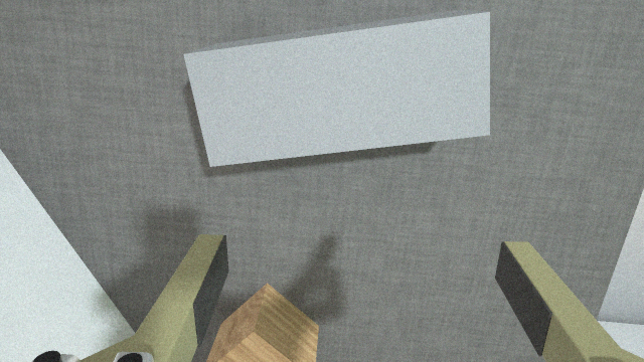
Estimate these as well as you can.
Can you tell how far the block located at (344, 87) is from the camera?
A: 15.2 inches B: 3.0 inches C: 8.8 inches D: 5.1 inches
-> C
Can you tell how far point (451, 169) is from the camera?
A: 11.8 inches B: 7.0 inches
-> A
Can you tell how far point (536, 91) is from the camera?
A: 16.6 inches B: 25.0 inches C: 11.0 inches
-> C
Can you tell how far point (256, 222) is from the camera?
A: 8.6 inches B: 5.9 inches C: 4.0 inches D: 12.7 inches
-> D
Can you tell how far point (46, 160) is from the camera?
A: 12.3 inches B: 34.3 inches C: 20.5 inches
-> A
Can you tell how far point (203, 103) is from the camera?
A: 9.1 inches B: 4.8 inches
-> A
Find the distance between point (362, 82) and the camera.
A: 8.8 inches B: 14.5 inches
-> A
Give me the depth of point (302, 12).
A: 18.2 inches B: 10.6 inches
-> B
